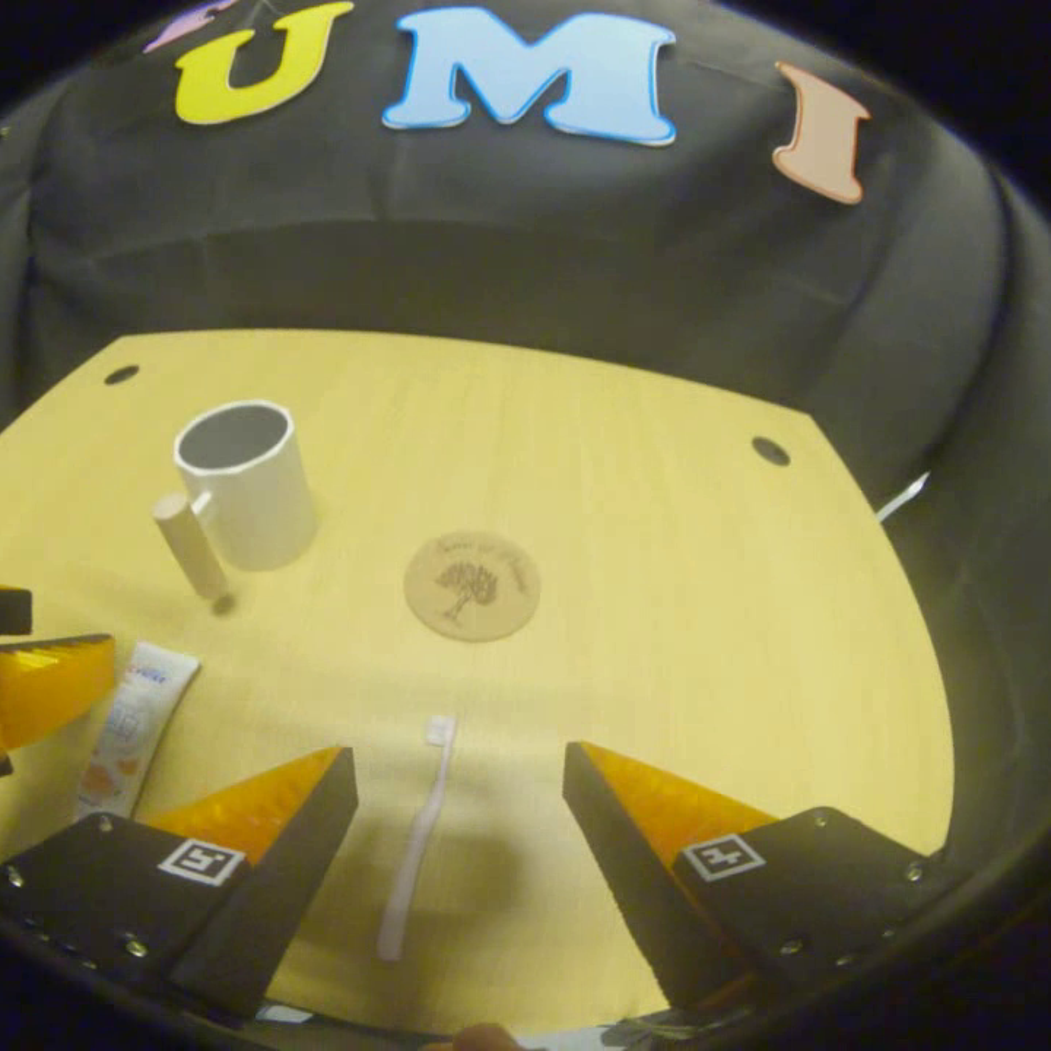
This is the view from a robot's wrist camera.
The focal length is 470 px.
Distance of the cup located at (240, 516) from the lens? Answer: Around 25 centimeters.
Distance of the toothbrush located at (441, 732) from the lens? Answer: Around 24 centimeters.
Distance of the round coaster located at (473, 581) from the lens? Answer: Around 31 centimeters.
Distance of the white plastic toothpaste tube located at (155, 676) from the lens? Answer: Around 23 centimeters.
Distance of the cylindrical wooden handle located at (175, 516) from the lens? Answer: Around 20 centimeters.
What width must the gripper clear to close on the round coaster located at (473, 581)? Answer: Around 9 centimeters, I'd say.
